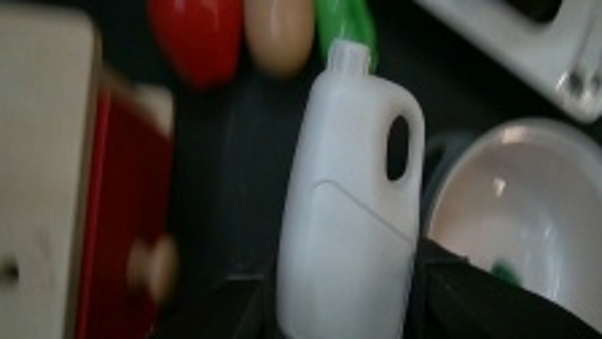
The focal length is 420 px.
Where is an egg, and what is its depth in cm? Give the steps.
Pixel: (278, 6)
Opposite edges: (245, 5), (313, 5)
Span in pixels = 313 - 245 = 68 px
Physical span ≈ 3.6 cm
Depth = focal length · physical span / span in pixels = 420 · 3.6 / 68 = 22.2 cm
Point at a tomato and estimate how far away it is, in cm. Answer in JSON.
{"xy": [197, 12], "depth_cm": 21.5}
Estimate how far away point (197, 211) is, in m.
0.247
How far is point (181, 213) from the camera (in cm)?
24.6
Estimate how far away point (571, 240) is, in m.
0.242
